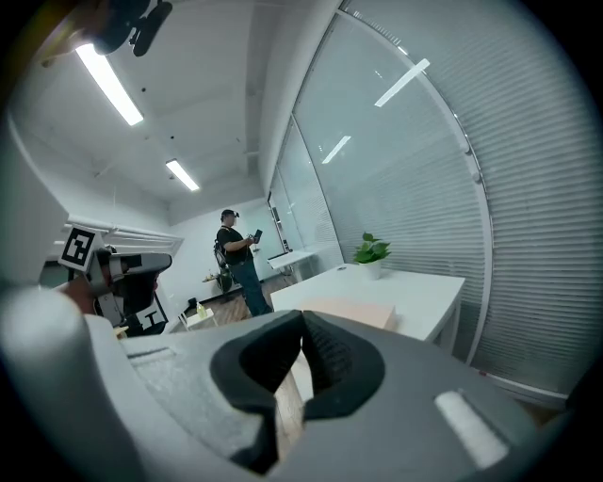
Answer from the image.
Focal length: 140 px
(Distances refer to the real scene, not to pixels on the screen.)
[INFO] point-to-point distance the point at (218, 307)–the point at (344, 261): 11.1 ft
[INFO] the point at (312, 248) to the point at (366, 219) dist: 3.9 ft
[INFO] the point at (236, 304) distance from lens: 9.7 ft
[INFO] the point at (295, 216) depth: 7.6 ft
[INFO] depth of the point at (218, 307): 10.0 ft
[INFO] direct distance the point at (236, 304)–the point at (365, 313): 11.1 ft
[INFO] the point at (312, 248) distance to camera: 6.7 ft
